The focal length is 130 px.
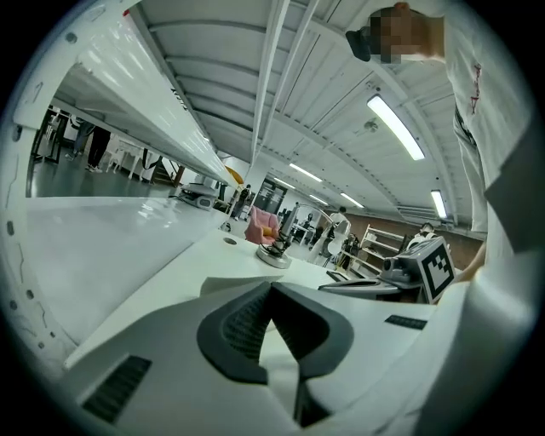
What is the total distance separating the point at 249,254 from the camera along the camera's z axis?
46.0 cm

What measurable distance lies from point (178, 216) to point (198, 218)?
0.685 feet

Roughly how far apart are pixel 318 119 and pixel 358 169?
63.69 inches

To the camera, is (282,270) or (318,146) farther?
(318,146)

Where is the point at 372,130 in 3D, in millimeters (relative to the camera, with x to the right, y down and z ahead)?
(1369, -1158, 1276)

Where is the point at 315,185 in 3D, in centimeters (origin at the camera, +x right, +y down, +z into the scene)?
(160.5, -112.7, 445.5)

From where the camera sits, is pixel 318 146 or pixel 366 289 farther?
pixel 318 146

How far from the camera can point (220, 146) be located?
1.450 metres

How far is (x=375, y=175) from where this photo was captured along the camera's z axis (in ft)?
9.072

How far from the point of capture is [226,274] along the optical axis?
0.282 meters

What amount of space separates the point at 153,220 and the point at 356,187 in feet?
16.311

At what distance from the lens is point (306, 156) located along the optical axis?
11.623 feet

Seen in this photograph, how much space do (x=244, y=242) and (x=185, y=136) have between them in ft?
1.505

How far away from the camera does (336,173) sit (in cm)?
367.9

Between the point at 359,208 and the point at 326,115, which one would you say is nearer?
the point at 326,115

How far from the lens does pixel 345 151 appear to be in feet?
8.317

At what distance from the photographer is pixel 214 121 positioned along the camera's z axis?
86.3cm
